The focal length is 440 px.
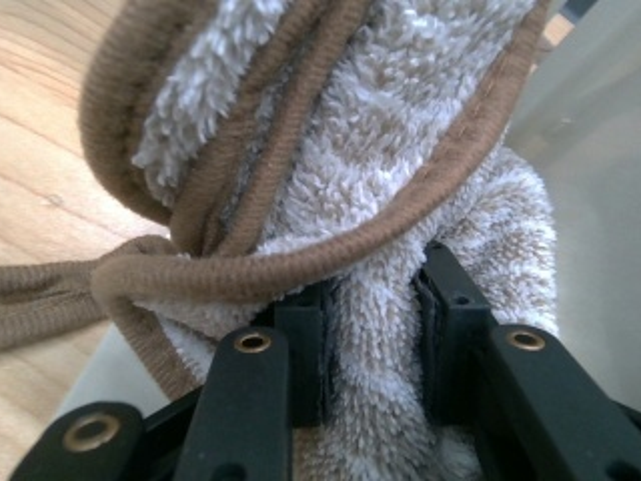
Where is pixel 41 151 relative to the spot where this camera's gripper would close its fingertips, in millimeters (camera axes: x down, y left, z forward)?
(-30, 84, 2)

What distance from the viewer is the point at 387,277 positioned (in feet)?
0.264

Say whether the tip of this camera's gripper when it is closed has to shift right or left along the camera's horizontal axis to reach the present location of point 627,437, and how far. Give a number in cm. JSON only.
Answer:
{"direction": "right", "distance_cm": 2.4}

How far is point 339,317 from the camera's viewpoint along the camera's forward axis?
0.079 m

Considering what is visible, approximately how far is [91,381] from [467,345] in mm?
78

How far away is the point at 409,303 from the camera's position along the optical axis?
81 mm

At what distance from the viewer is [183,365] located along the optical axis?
8.3cm

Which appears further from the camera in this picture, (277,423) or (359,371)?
(359,371)

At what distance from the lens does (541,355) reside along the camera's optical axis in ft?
0.205

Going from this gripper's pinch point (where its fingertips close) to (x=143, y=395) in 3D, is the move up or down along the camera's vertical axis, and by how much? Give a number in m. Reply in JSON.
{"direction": "down", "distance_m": 0.023}

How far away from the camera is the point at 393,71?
7.2cm

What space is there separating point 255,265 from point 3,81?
101 millimetres

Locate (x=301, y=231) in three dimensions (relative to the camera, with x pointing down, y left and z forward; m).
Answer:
(-0.002, 0.003, 0.080)

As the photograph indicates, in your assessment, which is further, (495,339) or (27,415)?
(27,415)

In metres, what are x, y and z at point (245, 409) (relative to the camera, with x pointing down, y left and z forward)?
(0.021, 0.009, 0.054)

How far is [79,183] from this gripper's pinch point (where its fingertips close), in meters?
0.077

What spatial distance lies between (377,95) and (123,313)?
0.060m

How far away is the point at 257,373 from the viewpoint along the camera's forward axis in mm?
61

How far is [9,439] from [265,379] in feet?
0.199

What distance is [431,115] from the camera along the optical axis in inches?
3.10

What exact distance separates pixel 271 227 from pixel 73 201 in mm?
63

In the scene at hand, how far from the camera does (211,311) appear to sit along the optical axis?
0.079 metres

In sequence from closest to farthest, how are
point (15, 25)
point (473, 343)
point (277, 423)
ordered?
point (277, 423) < point (473, 343) < point (15, 25)

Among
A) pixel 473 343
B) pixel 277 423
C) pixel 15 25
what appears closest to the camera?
pixel 277 423

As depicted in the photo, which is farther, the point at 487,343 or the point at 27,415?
the point at 27,415

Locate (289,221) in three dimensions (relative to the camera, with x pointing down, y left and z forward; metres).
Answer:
(-0.003, 0.006, 0.080)

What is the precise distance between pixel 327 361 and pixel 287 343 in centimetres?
1.4
